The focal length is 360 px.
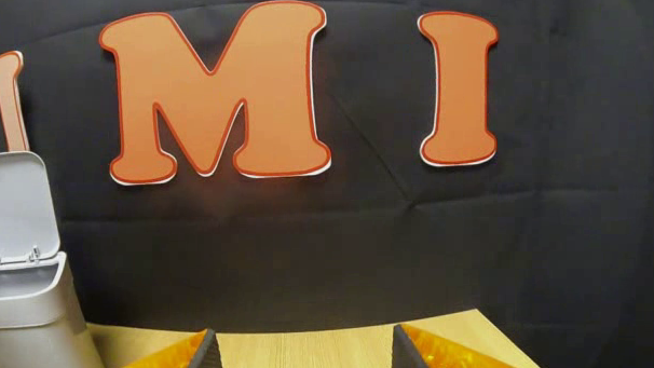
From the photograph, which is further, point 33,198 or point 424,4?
point 424,4

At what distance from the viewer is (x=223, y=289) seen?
589 mm

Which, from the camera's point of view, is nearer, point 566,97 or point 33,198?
point 33,198

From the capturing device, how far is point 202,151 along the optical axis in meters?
0.52

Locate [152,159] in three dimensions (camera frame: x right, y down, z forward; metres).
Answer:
(-0.282, -0.046, 0.510)

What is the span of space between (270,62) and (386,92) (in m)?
0.20

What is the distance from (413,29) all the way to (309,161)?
31.5 cm

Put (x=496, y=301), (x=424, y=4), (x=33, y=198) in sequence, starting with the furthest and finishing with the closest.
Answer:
(x=496, y=301) → (x=424, y=4) → (x=33, y=198)

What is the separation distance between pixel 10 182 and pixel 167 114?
296 mm

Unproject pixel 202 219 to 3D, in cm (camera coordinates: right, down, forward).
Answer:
(-20.8, 6.8, 55.0)

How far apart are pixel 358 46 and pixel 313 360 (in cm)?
62.2

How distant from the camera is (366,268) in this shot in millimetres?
619

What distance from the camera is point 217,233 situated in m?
0.56

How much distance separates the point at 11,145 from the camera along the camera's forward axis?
1.379 feet

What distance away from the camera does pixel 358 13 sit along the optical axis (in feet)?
1.66

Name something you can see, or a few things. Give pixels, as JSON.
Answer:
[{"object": "bin", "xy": [26, 325]}]

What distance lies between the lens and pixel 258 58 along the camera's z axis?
0.50m

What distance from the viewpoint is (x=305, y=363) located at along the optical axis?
55.1cm
